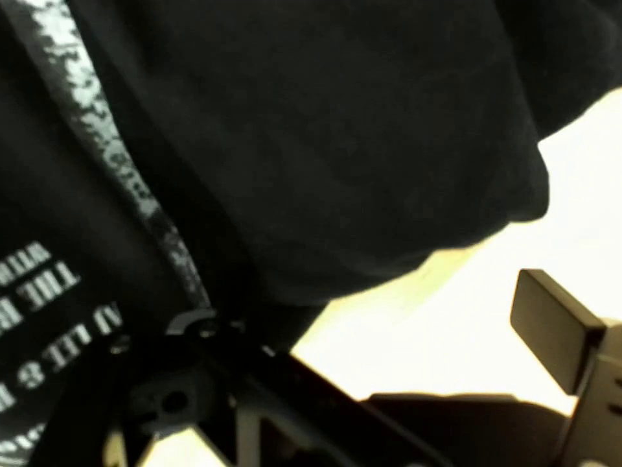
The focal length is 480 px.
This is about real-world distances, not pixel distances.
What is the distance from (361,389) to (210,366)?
141mm

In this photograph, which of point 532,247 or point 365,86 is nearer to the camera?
point 365,86

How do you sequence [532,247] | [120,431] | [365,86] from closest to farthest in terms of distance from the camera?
[120,431] < [365,86] < [532,247]

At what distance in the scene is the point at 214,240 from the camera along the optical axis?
14.7 cm

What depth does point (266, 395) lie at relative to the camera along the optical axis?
0.281ft

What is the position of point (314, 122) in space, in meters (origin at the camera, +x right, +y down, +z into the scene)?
(0.001, -0.031, 0.134)

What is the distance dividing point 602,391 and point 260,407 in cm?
6.4

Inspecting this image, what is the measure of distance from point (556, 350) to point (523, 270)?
0.096 ft

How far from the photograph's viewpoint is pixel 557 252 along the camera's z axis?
0.640ft

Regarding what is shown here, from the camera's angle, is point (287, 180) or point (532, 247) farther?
point (532, 247)

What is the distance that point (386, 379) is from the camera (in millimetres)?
225

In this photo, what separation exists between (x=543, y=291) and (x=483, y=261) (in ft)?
0.175

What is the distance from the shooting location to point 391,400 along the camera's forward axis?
0.312 ft

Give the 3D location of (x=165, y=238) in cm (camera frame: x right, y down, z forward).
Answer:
(-4.4, 0.1, 14.3)

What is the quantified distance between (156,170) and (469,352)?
159mm

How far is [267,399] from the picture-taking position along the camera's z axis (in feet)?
0.281

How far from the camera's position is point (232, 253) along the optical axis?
14.8 centimetres

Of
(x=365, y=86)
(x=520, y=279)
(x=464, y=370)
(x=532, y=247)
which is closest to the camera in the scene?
(x=365, y=86)

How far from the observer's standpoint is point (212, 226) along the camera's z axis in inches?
5.74

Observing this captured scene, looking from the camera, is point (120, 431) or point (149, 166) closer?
point (120, 431)

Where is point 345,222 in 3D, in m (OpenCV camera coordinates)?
(0.010, -0.003, 0.142)

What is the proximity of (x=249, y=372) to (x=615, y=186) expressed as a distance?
0.531 ft

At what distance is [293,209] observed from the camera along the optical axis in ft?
0.461
